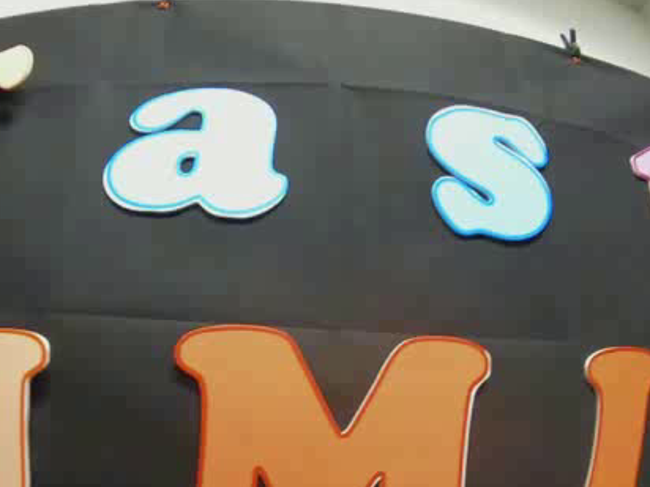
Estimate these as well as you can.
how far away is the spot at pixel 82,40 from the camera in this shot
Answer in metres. 0.654 metres
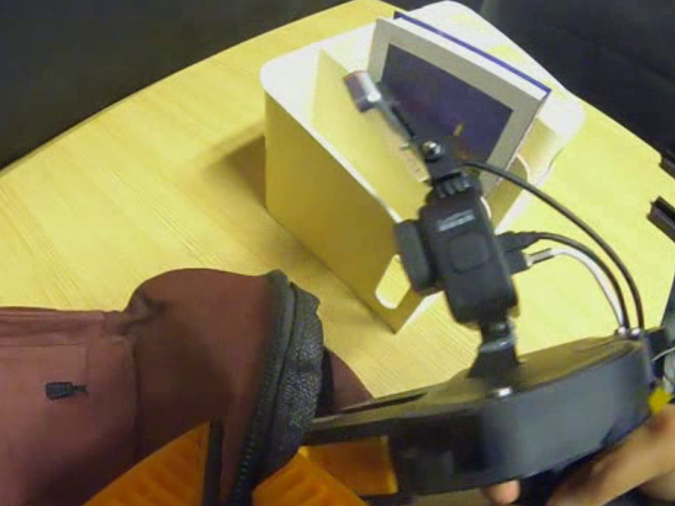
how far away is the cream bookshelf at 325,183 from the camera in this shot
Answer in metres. 0.400 metres
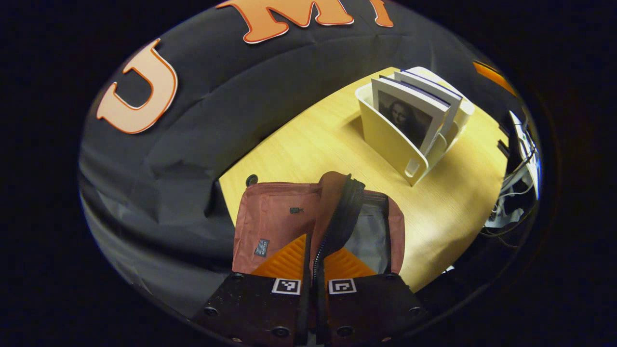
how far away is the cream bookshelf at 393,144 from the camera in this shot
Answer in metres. 0.316 metres
